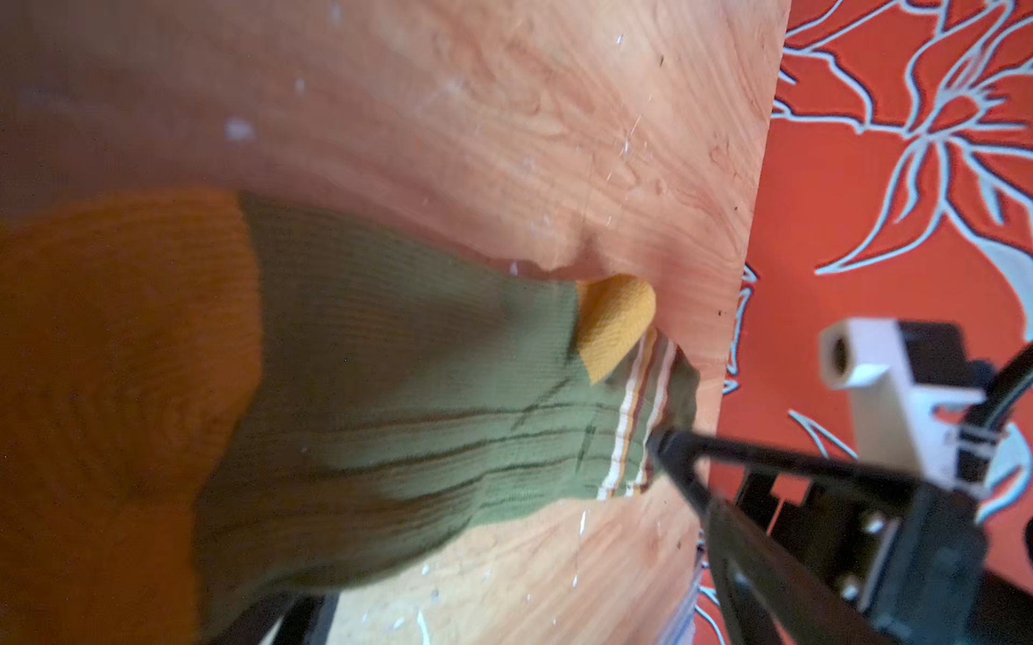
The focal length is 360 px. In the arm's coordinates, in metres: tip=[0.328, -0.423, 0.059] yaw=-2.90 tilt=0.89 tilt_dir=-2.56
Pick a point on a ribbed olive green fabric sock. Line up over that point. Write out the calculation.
Ribbed olive green fabric sock: at (428, 420)
Where the gripper would land: (450, 474)
Error right in the picture: about -0.006 m
Error up in the picture: about 0.019 m
Picture right, in the arm's axes = (cos(yaw), sin(yaw)) = (cos(-2.90), sin(-2.90)) = (-0.971, -0.239)
Picture up, in the arm's axes = (-sin(yaw), cos(yaw)) = (0.239, -0.971)
Move = error right * picture right + error up * picture up = -0.006 * (-0.971, -0.239) + 0.019 * (0.239, -0.971) = (0.010, -0.017) m
Target = tip + move = (0.328, -0.423) + (0.010, -0.017) = (0.338, -0.440) m
Length of the move = sqrt(0.010^2 + (-0.017)^2) = 0.01972 m
Lined up to begin with (within 0.02 m)? 0.01972 < 0.02, so yes
